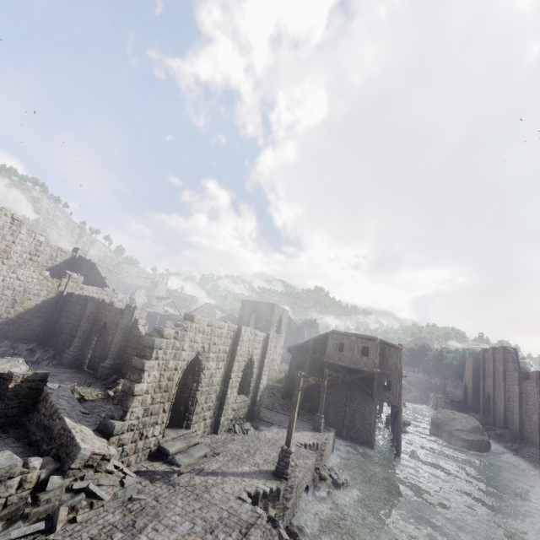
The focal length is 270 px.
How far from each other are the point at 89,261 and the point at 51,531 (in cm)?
3340

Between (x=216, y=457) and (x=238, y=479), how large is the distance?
1.85 metres

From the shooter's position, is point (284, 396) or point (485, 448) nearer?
point (284, 396)

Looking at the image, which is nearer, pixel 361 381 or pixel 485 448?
pixel 361 381

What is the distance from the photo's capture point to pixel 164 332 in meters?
12.2

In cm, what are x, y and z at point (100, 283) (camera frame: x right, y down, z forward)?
(-2034, 167, 3247)

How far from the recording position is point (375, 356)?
25.5 metres

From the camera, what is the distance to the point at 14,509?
7.36 m

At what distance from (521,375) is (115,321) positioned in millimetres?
52369

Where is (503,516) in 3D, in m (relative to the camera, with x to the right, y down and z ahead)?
(16.24, 17.18, 18.80)

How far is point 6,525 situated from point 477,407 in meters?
71.2

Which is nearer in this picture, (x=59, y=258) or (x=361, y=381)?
(x=361, y=381)

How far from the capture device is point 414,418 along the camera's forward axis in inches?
1809

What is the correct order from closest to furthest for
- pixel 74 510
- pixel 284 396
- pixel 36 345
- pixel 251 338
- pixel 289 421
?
pixel 74 510
pixel 289 421
pixel 251 338
pixel 36 345
pixel 284 396

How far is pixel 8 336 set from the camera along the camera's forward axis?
22922 millimetres

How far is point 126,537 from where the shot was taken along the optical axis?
759 cm

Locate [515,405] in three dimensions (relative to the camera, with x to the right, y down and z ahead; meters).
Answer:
(34.81, 19.17, 38.22)

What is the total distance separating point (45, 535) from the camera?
712 cm

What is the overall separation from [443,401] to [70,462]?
75256mm

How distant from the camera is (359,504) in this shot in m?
15.7

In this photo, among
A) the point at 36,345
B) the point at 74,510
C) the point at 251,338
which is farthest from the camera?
the point at 36,345

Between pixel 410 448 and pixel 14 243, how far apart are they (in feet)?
143

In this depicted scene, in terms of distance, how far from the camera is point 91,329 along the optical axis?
23672 mm
